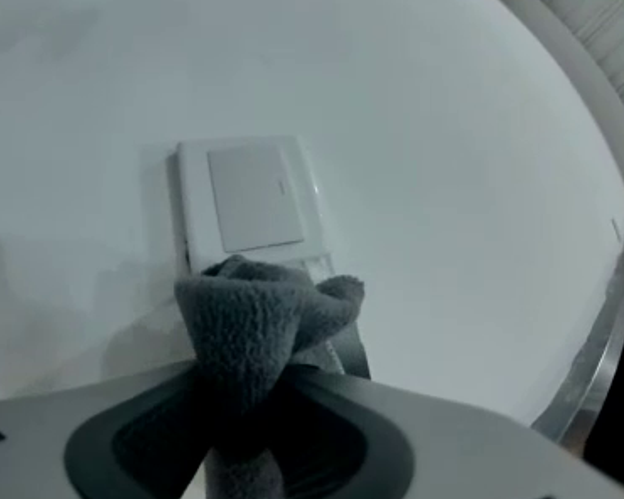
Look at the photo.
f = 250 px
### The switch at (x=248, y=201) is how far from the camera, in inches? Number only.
5.1

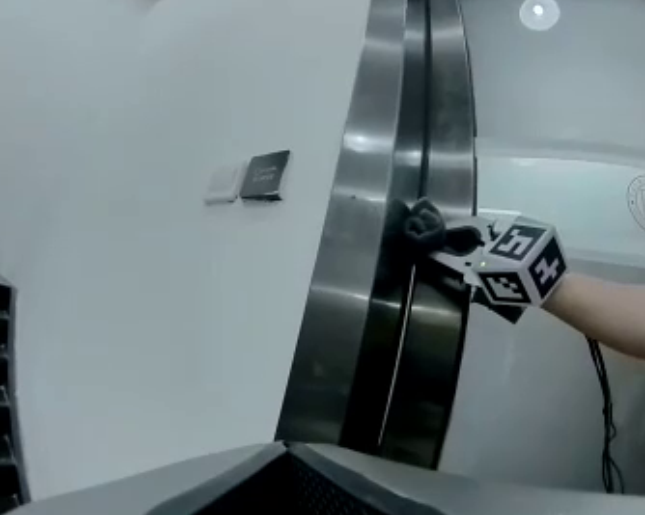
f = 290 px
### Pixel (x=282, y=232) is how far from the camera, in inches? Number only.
17.0

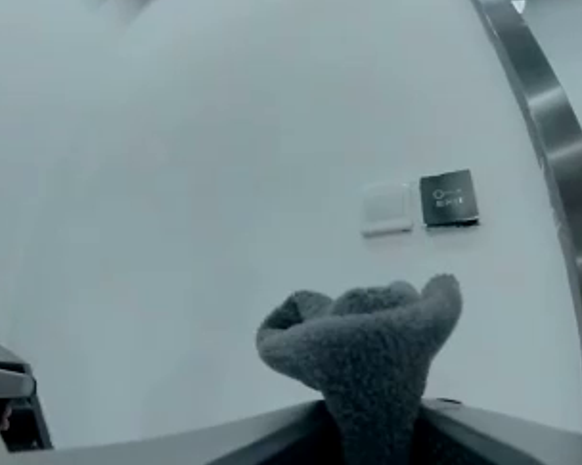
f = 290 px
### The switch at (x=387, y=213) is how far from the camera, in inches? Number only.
16.9

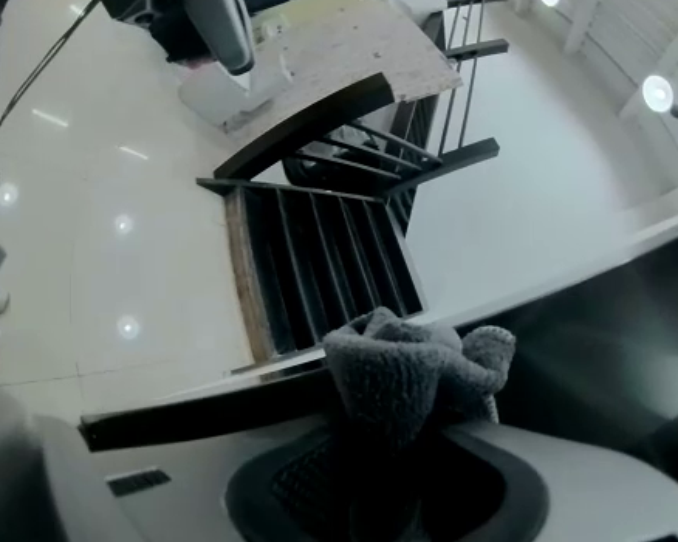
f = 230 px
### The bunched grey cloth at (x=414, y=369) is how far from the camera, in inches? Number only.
2.7

